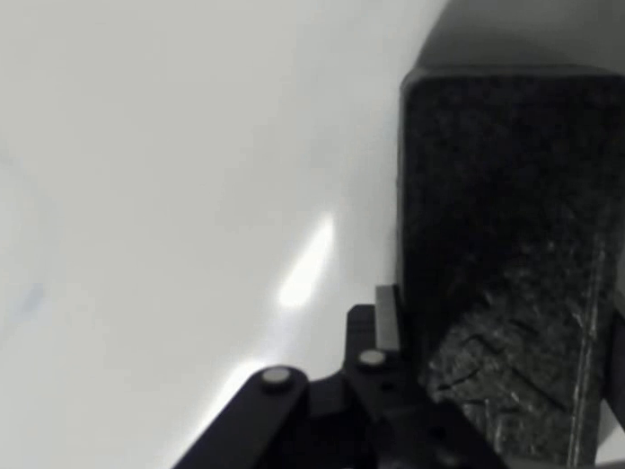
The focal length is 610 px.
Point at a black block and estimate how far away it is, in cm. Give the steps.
Position in the image: (516, 221)
Edge pixels: (398, 245), (616, 273)
Size in the image = sqrt((616 - 398)**2 + (273 - 245)**2) = 220 px
Real size ~ 5.1 cm
Depth = focal length * real size / size in the image = 610 * 5.1 / 220 = 14.1 cm
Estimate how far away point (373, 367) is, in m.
0.123
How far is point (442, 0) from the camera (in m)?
0.154
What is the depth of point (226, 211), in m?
0.175
